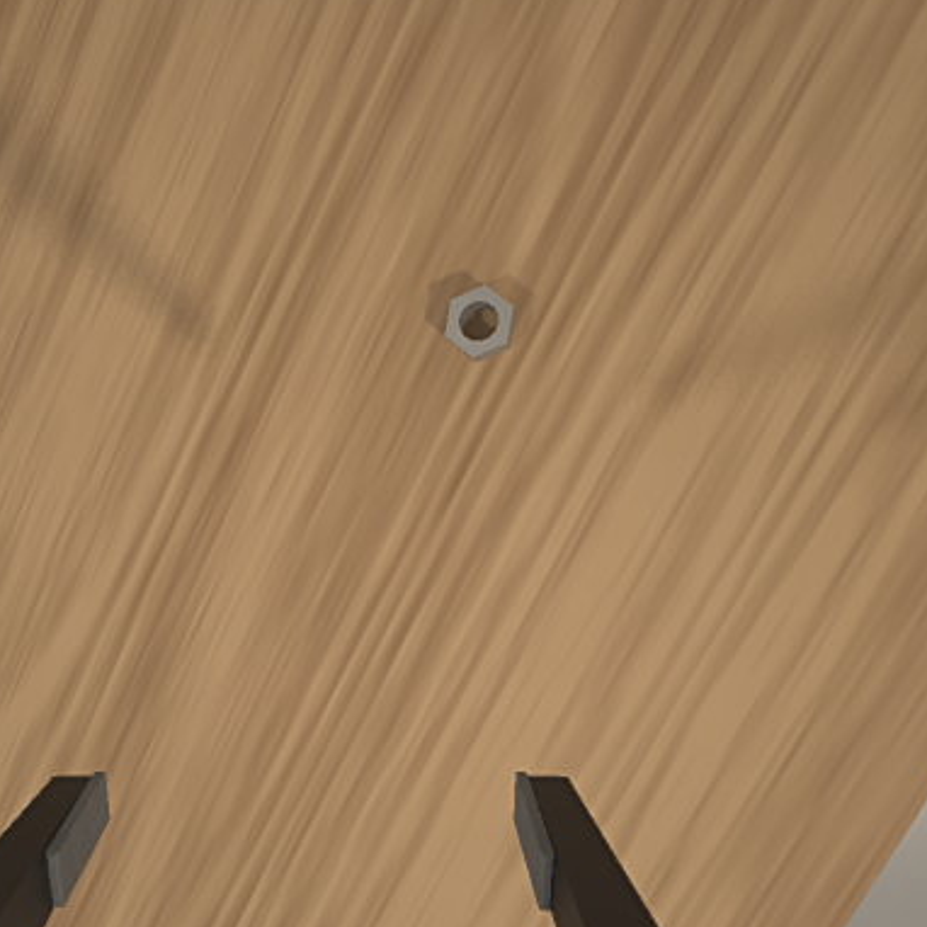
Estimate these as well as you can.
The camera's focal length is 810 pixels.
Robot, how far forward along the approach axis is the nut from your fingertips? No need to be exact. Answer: About 0.15 m.
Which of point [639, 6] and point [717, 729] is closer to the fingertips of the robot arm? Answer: Point [717, 729].
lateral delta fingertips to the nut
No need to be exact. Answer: Right: 0.04 m.
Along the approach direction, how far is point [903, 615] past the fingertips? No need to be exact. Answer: About 0.11 m.
